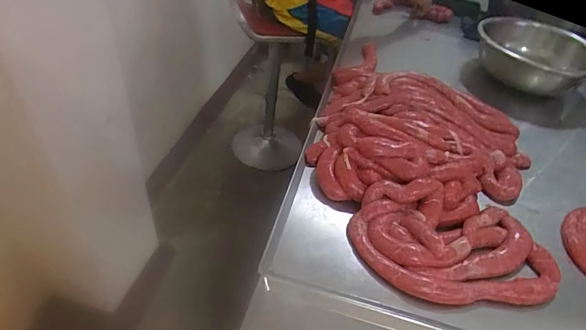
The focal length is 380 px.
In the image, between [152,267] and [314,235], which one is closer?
[314,235]

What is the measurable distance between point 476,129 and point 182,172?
132.9cm

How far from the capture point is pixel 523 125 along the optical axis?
3.662ft

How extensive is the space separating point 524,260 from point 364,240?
0.265 m

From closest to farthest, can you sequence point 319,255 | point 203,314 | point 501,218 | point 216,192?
point 319,255
point 501,218
point 203,314
point 216,192

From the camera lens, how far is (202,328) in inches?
53.04

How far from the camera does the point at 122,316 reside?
1.274 metres

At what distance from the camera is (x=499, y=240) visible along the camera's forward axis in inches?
25.15

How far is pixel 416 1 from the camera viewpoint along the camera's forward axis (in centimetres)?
137.6

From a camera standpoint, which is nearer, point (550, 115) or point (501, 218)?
point (501, 218)

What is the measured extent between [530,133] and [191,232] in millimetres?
1293

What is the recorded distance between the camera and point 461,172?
2.310 feet

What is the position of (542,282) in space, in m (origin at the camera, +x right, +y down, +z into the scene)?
(0.392, 0.184, 0.594)

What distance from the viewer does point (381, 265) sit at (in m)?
0.579

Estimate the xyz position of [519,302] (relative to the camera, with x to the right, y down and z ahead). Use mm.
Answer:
(339, 206, 566)

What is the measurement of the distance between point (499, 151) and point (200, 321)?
3.706 feet

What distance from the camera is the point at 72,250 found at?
100.1 cm

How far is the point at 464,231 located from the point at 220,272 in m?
1.078

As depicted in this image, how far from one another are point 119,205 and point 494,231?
88.7 centimetres

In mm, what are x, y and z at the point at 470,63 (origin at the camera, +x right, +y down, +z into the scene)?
(535, -306, 1142)

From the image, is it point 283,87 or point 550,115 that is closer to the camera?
point 550,115

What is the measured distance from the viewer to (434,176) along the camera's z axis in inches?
26.49

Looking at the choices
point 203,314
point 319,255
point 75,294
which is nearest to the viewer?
point 319,255
